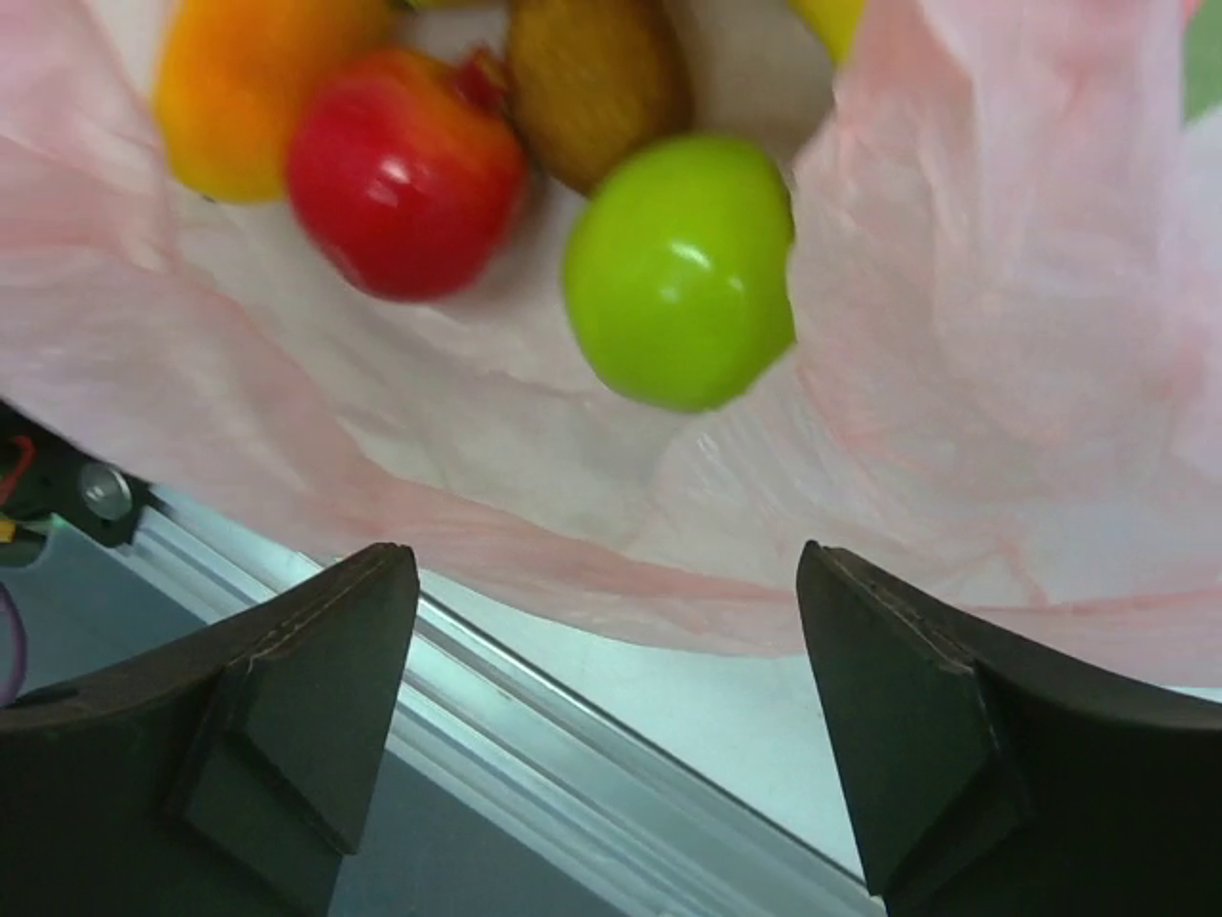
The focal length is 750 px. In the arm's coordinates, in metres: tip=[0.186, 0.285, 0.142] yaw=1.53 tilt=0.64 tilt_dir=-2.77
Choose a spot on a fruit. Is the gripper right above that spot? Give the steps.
Fruit: at (678, 268)
Spot straight below the gripper: (706, 405)
Gap right in the picture ≈ 0.003 m
Gap up in the picture ≈ 0.052 m
Picture right, in the arm's axes = (cos(yaw), sin(yaw)) = (cos(1.53), sin(1.53)) = (0.041, 0.999)
Picture up, in the arm's axes = (-sin(yaw), cos(yaw)) = (-0.999, 0.041)
Move = gap right * picture right + gap up * picture up = 0.003 * (0.041, 0.999) + 0.052 * (-0.999, 0.041) = (-0.052, 0.005) m
Target = tip + move = (0.186, 0.285) + (-0.052, 0.005) = (0.134, 0.290) m
Distance to move = sqrt((-0.052)^2 + 0.005^2) = 0.052 m
Lined up (within 0.02 m)? 0.052 >= 0.02, so no
